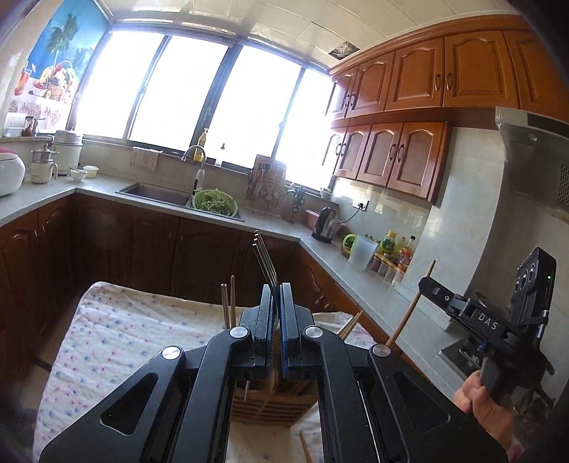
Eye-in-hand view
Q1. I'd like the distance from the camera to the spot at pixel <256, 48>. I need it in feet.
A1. 4.8

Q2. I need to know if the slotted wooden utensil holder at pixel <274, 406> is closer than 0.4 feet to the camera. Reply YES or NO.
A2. NO

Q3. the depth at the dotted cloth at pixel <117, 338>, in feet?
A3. 1.1

